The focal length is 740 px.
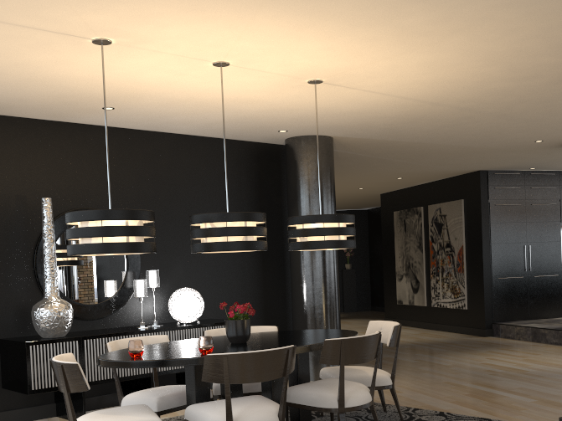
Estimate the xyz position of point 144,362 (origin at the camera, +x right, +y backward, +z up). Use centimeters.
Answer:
(-82, -442, -92)

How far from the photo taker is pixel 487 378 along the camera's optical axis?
25.3 ft

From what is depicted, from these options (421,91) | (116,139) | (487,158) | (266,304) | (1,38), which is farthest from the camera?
(487,158)

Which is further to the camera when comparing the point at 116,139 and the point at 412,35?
the point at 116,139

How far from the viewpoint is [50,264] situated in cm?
646

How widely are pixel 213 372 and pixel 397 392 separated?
10.9 feet

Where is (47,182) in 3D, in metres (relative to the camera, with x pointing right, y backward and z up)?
(-2.14, -6.96, 0.25)

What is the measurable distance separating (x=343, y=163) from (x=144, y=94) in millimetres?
4957

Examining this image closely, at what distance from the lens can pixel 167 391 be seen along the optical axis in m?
5.20

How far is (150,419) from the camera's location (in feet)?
14.2

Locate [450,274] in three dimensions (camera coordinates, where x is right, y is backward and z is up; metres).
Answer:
(2.98, -12.85, -1.13)

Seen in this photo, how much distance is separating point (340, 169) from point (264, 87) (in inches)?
213

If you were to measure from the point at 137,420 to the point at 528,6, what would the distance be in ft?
10.9

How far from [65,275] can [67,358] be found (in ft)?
7.93

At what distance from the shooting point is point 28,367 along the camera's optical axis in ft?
19.9

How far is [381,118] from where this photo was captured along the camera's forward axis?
7.49 m

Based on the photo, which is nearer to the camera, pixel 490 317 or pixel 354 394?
pixel 354 394

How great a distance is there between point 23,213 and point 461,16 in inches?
168

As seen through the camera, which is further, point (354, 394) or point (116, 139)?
point (116, 139)

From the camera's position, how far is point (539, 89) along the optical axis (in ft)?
21.2

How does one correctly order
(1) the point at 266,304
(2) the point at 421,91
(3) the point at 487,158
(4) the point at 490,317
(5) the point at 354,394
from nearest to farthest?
1. (5) the point at 354,394
2. (2) the point at 421,91
3. (1) the point at 266,304
4. (3) the point at 487,158
5. (4) the point at 490,317

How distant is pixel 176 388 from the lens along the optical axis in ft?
17.3

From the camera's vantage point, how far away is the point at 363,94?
6407 mm
